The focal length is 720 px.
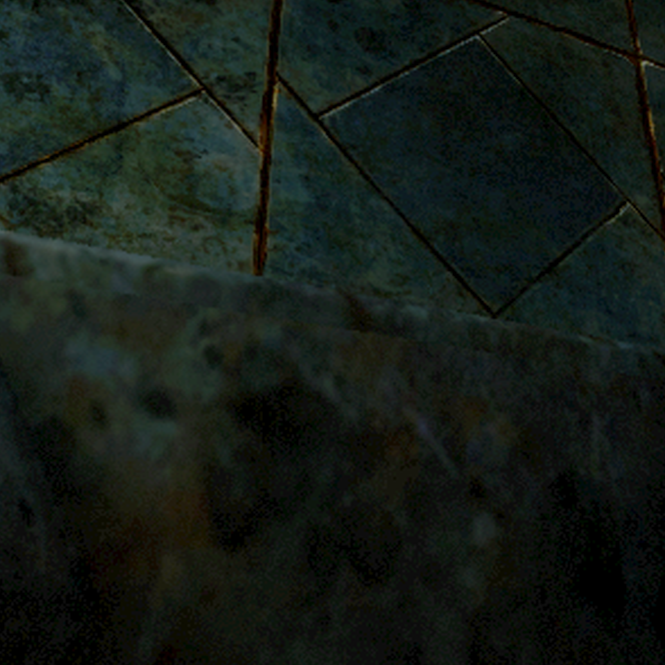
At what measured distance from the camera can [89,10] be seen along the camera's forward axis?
2.11 m

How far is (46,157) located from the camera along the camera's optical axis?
1.88 m

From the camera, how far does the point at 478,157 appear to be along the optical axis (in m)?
2.30

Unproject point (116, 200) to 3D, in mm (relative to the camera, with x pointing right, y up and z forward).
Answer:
(-511, 310, 1886)

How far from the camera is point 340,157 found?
2143 mm

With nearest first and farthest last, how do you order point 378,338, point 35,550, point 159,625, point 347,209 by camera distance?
point 35,550, point 159,625, point 378,338, point 347,209

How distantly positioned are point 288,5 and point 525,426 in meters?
1.92

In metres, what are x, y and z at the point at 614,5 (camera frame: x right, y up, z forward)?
(1.12, 1.27, 2.86)

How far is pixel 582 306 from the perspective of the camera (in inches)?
85.1

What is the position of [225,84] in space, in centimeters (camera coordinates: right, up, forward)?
(-28, 67, 214)

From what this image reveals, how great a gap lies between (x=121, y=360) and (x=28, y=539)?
0.75 ft

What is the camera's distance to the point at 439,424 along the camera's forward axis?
76 centimetres

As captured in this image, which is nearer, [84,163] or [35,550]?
[35,550]

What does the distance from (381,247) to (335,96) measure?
1.68 ft

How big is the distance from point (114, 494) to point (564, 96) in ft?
7.74

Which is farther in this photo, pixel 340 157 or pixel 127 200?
pixel 340 157

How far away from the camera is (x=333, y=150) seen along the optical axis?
7.04 ft

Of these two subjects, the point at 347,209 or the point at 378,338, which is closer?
the point at 378,338

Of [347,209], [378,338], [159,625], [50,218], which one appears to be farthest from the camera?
[347,209]

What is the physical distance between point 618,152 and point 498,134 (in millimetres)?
483

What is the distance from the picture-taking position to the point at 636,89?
2.69 metres

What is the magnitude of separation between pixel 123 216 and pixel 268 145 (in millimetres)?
457

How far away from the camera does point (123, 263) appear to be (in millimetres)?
747
